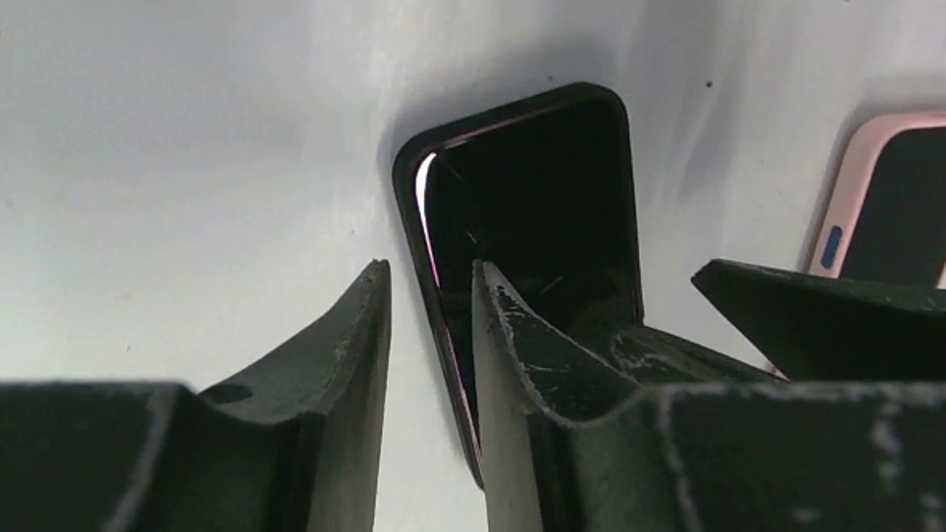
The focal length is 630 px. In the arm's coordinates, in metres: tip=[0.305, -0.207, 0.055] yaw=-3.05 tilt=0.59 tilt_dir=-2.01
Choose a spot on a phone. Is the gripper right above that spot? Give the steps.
Phone: at (885, 224)
Spot straight below the gripper: (382, 206)
Error right in the picture ~ 0.202 m
Error up in the picture ~ -0.030 m
Picture right, in the arm's axes = (cos(yaw), sin(yaw)) = (cos(-3.05), sin(-3.05)) = (-0.996, -0.091)
Picture up, in the arm's axes = (-sin(yaw), cos(yaw)) = (0.091, -0.996)
Move = error right * picture right + error up * picture up = 0.202 * (-0.996, -0.091) + (-0.030) * (0.091, -0.996) = (-0.204, 0.011) m
Goal = tip + move = (0.305, -0.207) + (-0.204, 0.011) = (0.101, -0.196) m
Length of the move = sqrt((-0.204)**2 + 0.011**2) = 0.204 m
Lined up (within 0.02 m)? 0.204 >= 0.02, so no
